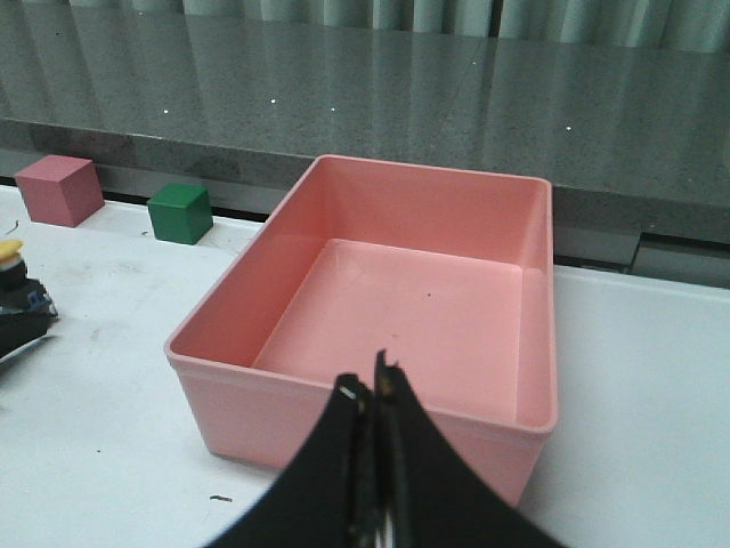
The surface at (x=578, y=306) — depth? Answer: Around 55.3 centimetres.
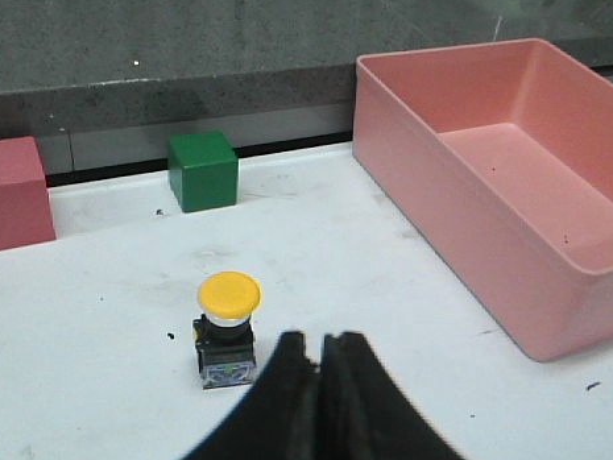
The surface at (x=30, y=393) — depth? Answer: Around 41.2 centimetres.
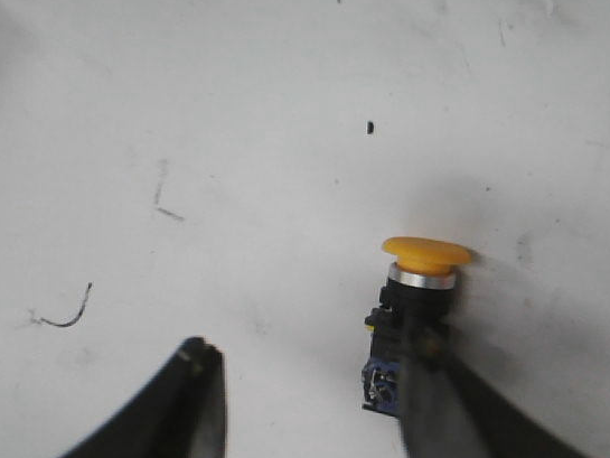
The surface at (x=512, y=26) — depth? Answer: Around 24.8 centimetres.
